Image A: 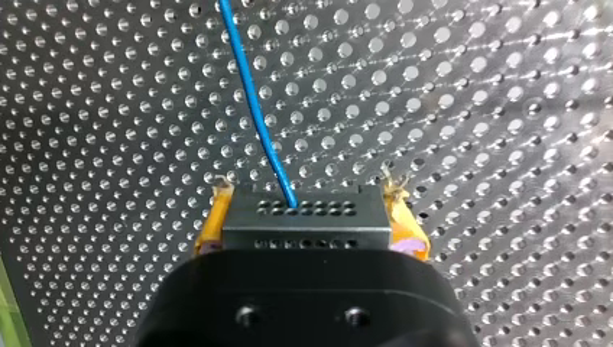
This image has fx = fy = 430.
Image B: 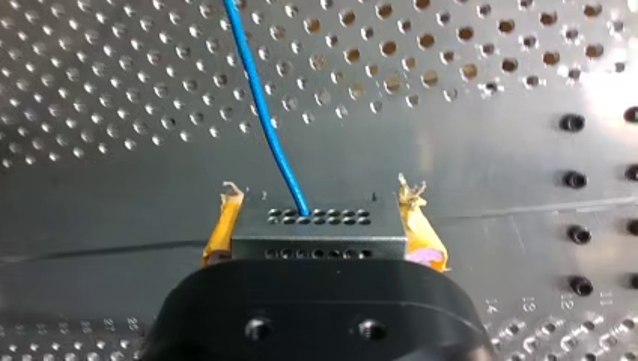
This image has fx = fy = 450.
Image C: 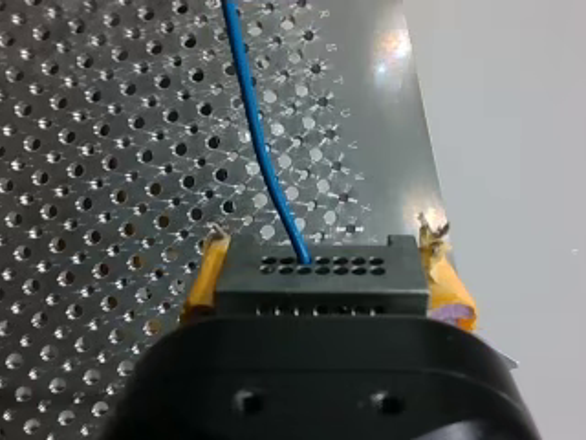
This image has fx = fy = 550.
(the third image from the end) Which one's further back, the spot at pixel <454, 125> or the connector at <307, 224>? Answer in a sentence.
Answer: Seen from the camera, of the spot at pixel <454, 125> and the connector at <307, 224> the further one is the spot at pixel <454, 125>.
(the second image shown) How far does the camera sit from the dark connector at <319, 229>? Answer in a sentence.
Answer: Relative to the camera, the dark connector at <319, 229> sits at a depth of 11.0 cm.
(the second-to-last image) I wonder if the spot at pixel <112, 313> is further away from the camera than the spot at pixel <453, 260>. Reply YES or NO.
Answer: YES.
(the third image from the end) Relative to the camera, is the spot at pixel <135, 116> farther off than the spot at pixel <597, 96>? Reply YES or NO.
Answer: YES.
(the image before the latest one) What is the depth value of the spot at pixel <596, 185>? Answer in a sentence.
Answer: Looking through the camera, the spot at pixel <596, 185> is about 25.5 cm away.
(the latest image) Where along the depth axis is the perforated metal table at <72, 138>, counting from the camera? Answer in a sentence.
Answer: The camera's distance to the perforated metal table at <72, 138> comes out to 34.8 cm.
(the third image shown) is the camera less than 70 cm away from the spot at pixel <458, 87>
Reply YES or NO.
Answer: YES.
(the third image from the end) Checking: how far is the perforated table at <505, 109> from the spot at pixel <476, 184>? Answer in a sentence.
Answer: As the crow flies, the perforated table at <505, 109> to the spot at pixel <476, 184> is 5.1 cm.
